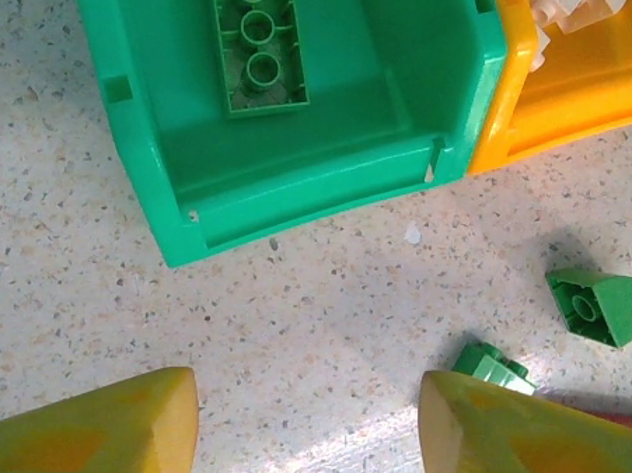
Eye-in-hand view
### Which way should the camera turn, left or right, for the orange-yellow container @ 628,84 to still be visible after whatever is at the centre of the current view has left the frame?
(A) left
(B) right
B

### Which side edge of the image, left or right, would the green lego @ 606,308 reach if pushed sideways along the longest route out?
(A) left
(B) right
A

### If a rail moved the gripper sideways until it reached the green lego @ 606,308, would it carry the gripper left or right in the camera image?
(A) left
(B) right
B

